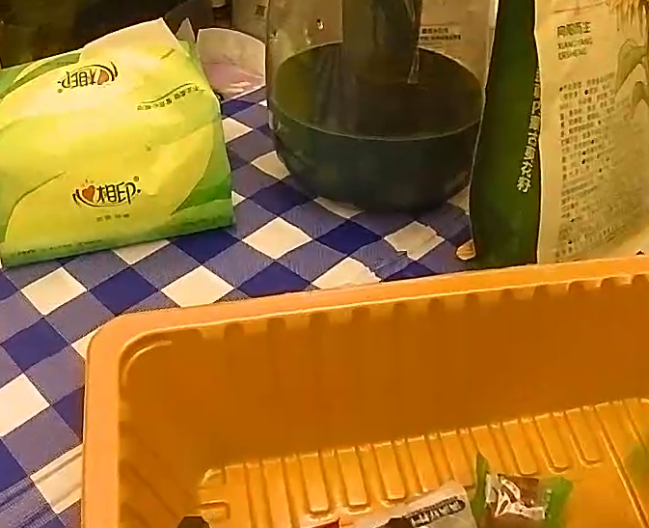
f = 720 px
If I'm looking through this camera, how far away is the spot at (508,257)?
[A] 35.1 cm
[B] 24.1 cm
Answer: [A] 35.1 cm
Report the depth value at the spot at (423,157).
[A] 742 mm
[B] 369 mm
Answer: [B] 369 mm
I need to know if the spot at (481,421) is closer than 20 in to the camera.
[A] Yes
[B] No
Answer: [A] Yes
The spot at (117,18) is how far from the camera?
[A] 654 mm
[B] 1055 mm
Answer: [B] 1055 mm
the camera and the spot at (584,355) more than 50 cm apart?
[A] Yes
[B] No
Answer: [B] No
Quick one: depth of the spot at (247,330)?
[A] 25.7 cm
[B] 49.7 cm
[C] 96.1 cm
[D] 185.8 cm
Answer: [A] 25.7 cm
